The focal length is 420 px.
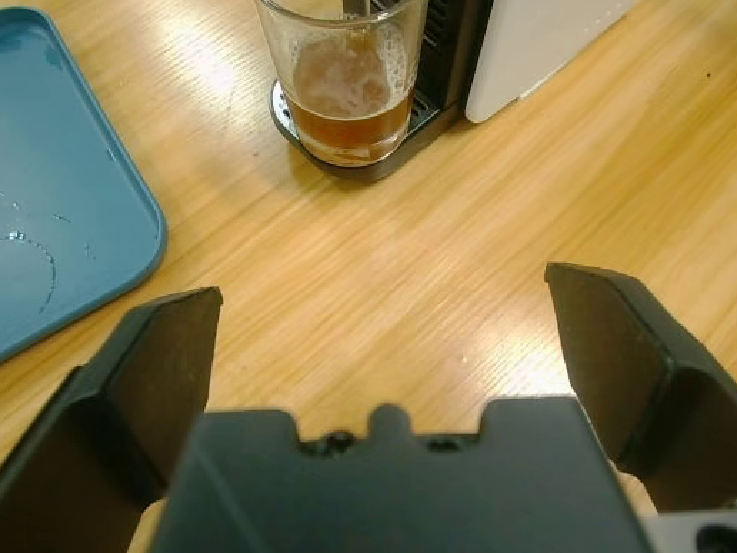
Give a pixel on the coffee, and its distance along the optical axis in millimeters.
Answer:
(349, 109), 203 millimeters

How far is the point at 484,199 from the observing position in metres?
0.259

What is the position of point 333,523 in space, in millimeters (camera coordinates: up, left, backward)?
(-26, 4, -43)

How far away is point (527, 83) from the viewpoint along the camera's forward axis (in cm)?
27.9

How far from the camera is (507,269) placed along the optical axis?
0.789 ft

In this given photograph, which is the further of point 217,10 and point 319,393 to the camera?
point 217,10

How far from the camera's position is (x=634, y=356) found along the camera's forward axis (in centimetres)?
8.0

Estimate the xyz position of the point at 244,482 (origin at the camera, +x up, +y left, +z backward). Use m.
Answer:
(-0.024, 0.014, -0.048)

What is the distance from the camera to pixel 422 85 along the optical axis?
25.2 centimetres

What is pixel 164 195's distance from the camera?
0.259 m

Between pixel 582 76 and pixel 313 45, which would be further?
pixel 582 76

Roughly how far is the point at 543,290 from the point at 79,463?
0.223 metres

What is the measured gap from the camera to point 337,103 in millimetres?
200

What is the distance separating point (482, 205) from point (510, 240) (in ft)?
0.091

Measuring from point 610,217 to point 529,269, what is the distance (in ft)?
0.206

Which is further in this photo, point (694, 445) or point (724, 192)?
point (724, 192)

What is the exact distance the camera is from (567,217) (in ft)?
0.833

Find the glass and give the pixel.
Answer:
(339,56)

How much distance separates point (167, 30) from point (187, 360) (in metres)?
0.297
